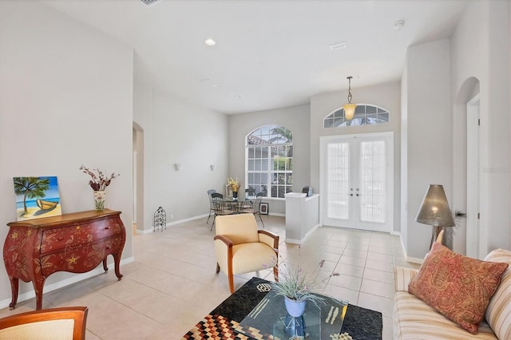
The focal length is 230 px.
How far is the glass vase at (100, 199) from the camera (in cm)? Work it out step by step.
Edges: (99, 190), (99, 210)
Real size: about 28.6 cm
Apparent size = 210 - 190 = 20 px
Depth = focal length * real size / apparent size = 230 * 28.6 / 20 = 328.9 cm
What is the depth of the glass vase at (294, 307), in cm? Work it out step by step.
Edges: (284, 304), (305, 304)
Real size: about 14.5 cm
Apparent size = 305 - 284 = 21 px
Depth = focal length * real size / apparent size = 230 * 14.5 / 21 = 158.8 cm
